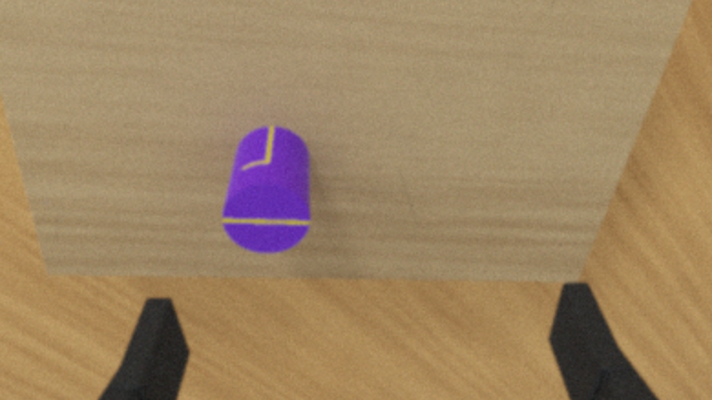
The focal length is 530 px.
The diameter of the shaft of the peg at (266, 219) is 2.1 cm.
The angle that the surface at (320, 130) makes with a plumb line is 90 deg.
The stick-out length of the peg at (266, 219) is 3.0 cm.
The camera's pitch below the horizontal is 55 deg.
